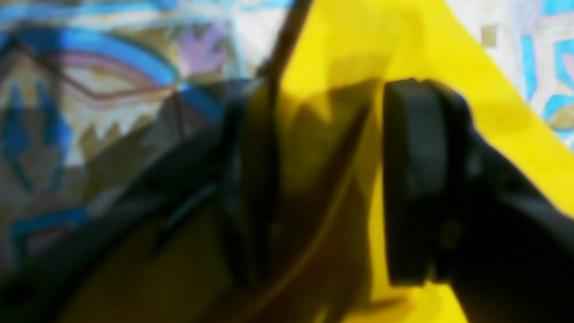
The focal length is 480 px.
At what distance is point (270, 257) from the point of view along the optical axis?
112 millimetres

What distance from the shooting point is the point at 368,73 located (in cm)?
12.3

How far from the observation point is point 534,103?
0.503 ft

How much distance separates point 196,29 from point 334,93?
0.120ft

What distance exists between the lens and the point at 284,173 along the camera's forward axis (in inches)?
4.60

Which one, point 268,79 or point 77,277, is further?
point 268,79

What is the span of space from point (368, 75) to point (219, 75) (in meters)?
0.038

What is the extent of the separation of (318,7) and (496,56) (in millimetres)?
65

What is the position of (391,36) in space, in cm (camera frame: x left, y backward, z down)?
(-2.8, -12.4, -3.3)

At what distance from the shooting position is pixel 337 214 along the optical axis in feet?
0.395

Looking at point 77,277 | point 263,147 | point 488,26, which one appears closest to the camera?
point 77,277

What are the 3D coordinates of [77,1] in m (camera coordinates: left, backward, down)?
(0.045, -0.109, -0.035)

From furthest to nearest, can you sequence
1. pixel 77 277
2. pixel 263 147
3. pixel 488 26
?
pixel 488 26 > pixel 263 147 > pixel 77 277

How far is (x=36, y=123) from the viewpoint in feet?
0.355

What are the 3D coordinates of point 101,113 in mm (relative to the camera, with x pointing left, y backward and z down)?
(40, -112, -11)

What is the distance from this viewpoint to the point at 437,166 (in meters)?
0.084

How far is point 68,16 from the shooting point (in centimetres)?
10.9

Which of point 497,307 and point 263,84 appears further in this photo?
point 263,84

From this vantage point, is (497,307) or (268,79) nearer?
(497,307)

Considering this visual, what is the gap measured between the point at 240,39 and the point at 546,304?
9.0cm

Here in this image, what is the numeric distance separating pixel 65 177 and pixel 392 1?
0.089m

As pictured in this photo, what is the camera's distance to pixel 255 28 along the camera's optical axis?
0.122 meters
